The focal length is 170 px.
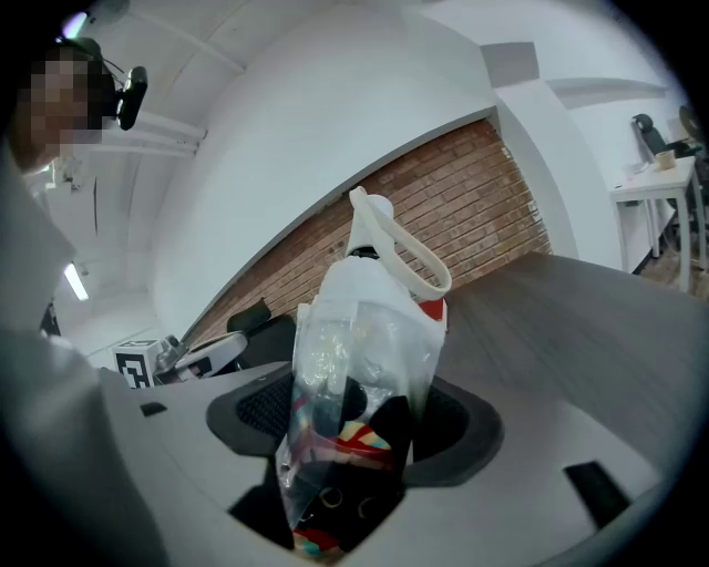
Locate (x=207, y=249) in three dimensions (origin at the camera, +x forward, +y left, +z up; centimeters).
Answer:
(113.3, 124.1, 27.3)

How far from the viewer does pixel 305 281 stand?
1.080 meters

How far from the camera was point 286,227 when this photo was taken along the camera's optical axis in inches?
34.41

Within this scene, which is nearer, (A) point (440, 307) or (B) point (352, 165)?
(A) point (440, 307)

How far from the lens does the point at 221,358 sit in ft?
0.571

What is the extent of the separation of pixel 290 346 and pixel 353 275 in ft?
3.484

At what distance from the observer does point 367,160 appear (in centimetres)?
66.4

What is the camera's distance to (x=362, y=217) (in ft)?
0.318

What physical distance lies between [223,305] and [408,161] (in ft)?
6.548

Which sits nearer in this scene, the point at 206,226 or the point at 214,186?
the point at 214,186

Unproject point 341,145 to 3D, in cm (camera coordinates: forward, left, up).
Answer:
(67.4, 6.1, 66.0)

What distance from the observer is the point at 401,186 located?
773 mm

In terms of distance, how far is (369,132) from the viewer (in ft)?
2.041

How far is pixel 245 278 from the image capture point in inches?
49.51

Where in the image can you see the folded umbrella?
[360,356]

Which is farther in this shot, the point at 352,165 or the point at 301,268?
the point at 301,268

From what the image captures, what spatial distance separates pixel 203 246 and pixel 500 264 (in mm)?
2132

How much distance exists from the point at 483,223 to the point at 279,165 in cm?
113.5
